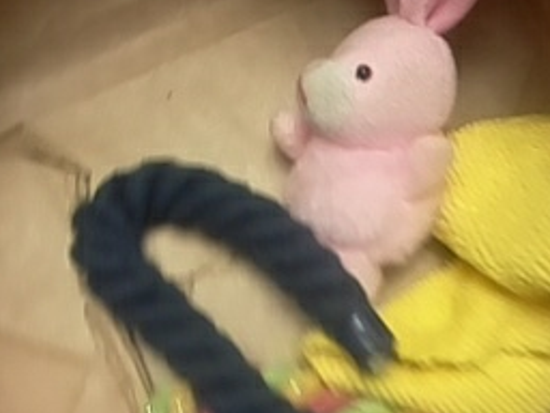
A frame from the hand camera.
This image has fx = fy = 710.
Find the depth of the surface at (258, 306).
0.202 m
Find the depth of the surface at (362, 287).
0.186 m
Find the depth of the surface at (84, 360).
0.195 m
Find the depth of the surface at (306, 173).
0.195 m
